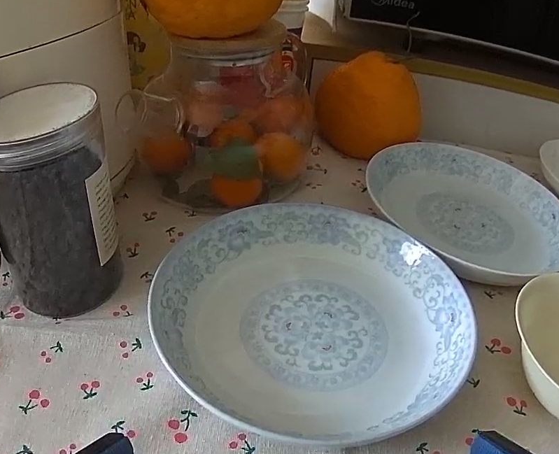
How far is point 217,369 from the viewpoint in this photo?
0.862 ft

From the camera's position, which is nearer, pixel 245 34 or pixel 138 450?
pixel 138 450

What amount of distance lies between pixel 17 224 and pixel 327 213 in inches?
7.56

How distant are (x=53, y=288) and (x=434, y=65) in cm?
41.4

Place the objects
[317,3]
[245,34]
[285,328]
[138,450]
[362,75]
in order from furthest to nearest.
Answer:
[317,3] → [362,75] → [245,34] → [285,328] → [138,450]

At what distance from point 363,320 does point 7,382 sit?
8.17 inches

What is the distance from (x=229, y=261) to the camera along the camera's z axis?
32.4 centimetres

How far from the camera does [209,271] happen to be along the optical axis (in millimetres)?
313

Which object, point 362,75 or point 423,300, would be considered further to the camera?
point 362,75

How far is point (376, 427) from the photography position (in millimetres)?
233

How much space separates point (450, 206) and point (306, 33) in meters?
0.239

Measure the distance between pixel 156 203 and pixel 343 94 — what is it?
18.4cm

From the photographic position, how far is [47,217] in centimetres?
25.2

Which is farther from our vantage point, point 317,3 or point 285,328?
point 317,3

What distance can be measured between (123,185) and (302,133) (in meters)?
0.144

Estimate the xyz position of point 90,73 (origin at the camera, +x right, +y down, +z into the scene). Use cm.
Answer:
(-11.7, -9.9, 30.2)

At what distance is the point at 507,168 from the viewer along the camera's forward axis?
1.427ft

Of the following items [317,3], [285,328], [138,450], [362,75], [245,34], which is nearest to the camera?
[138,450]

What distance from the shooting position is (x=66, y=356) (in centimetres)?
26.4

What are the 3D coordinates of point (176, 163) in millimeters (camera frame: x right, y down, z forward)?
(-74, -47, 371)

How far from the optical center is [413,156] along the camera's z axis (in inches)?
17.27

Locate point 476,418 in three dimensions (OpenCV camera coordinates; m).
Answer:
(0.106, 0.100, 0.251)

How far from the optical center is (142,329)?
280 mm
